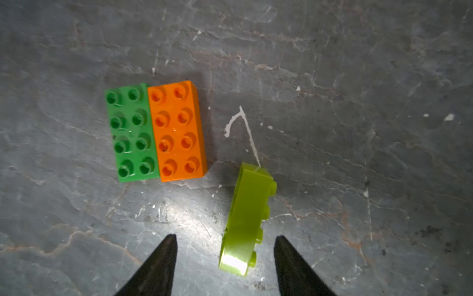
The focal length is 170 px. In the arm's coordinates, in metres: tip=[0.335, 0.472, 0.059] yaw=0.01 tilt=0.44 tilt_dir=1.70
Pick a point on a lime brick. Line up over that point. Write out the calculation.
Lime brick: at (248, 212)
Spot straight below the gripper: (230, 233)
Gap right in the image ≈ 0.011 m
Gap up in the image ≈ 0.013 m
Image right, in the arm's axes = (cos(yaw), sin(yaw)) = (cos(0.01), sin(0.01)) = (1.000, 0.010)
Image up, in the arm's axes = (-sin(yaw), cos(yaw)) = (-0.010, 1.000)
Move = gap right · image right + gap up · image up = 0.011 · (1.000, 0.010) + 0.013 · (-0.010, 1.000) = (0.011, 0.013) m
New position = tip + move = (0.335, 0.472) + (0.011, 0.013) = (0.346, 0.485) m
Length of the move = √(0.011² + 0.013²) = 0.017 m
Lined up already (within 0.02 m)? 0.017 < 0.02, so yes
